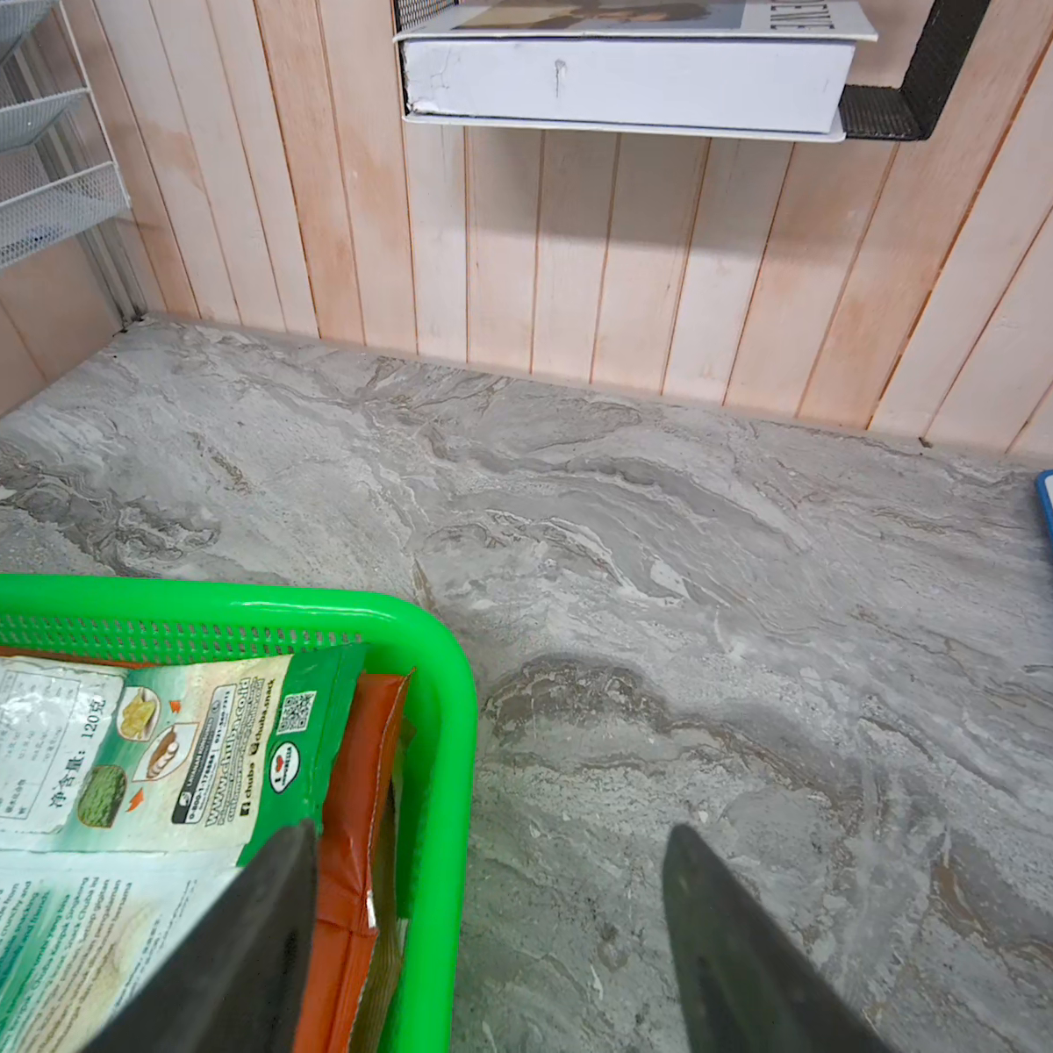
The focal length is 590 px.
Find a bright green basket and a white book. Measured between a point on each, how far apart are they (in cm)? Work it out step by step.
Bright green basket: at (132, 619), depth ≈ 33.3 cm
White book: at (712, 68), depth ≈ 33.1 cm
Difference in the image plane ≈ 43.7 cm
Depth difference = 33.3 - 33.1 = 0.2 cm
Total distance = sqrt(difference in the image plane^2 + depth difference^2) = sqrt(43.7^2 + 0.2^2) = 43.7 cm
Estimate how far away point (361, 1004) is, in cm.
24.2
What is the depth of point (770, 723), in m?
0.370
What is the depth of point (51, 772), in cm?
29.6
